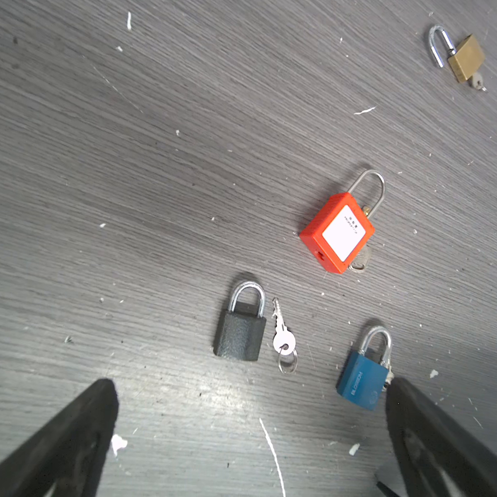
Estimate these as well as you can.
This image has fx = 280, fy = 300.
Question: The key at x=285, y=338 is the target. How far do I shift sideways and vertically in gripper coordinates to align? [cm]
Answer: Right 3.1 cm and down 7.3 cm

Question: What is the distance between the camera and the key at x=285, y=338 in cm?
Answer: 21.3 cm

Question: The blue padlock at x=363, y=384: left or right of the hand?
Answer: Right

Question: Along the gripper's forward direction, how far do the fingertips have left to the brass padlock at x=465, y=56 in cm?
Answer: 24.9 cm

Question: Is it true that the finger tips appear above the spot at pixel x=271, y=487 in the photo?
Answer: Yes

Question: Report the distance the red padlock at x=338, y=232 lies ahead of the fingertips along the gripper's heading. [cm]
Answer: 12.4 cm

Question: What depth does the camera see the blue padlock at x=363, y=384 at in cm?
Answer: 22.4 cm

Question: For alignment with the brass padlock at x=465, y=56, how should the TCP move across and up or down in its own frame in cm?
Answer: Right 21.4 cm and up 11.4 cm

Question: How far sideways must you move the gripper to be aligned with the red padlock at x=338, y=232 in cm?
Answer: Right 6.9 cm

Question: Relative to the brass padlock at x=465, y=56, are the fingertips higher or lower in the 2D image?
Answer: Lower

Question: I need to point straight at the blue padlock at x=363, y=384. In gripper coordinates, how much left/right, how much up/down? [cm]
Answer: Right 9.4 cm and down 11.1 cm

